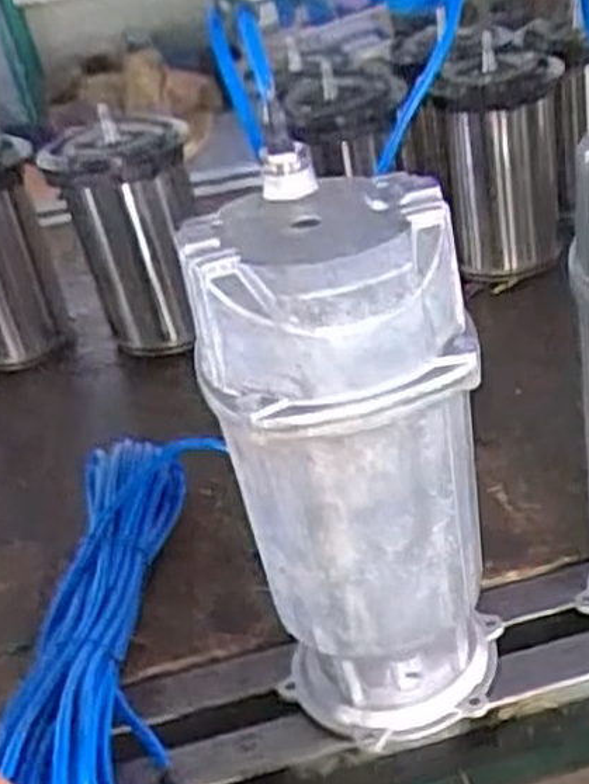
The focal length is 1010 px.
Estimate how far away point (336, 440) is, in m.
0.482
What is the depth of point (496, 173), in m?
0.951
